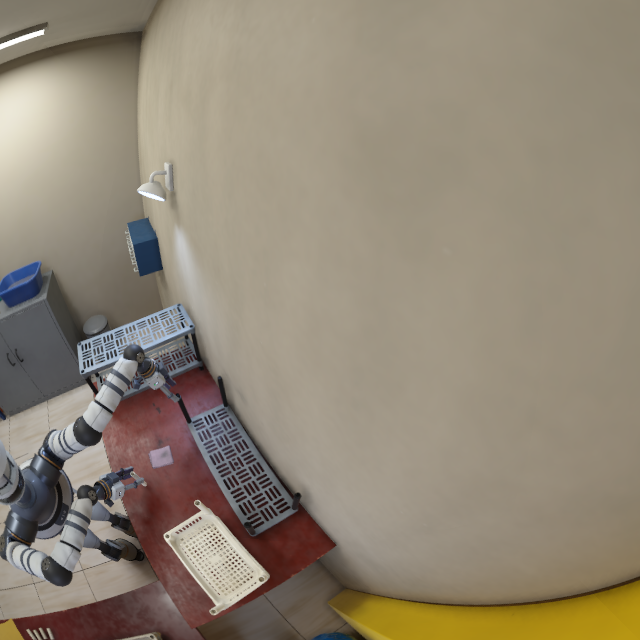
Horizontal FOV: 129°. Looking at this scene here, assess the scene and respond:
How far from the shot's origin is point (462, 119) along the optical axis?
6.03 inches

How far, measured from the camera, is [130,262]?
2.01 metres

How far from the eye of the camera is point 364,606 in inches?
26.70

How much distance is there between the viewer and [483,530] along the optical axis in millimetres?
253

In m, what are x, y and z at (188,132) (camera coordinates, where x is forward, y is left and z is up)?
(0.583, 0.351, 0.500)

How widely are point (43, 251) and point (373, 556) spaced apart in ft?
8.78

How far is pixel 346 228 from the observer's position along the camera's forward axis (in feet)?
0.95

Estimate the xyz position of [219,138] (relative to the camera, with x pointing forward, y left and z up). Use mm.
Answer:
(454, 198, 357)

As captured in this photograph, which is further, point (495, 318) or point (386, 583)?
point (386, 583)

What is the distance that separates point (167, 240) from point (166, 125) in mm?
578

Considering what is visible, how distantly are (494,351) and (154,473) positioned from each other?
117.5cm

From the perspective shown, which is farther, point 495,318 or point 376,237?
point 376,237

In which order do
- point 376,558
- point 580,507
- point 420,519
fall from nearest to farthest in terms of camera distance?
point 580,507, point 420,519, point 376,558

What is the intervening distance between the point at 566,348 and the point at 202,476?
1.14 m

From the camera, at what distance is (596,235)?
0.11 metres

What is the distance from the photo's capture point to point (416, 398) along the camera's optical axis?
291 mm

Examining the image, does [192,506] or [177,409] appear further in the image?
[177,409]

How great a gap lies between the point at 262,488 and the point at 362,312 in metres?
0.91

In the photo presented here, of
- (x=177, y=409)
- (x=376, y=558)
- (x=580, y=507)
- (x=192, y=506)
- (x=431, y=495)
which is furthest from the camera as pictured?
(x=177, y=409)

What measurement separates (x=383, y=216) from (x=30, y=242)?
8.214ft

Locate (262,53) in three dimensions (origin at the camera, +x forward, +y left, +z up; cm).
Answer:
(27.5, 8.3, 38.6)

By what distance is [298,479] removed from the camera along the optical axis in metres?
0.78

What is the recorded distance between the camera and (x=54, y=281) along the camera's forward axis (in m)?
1.52
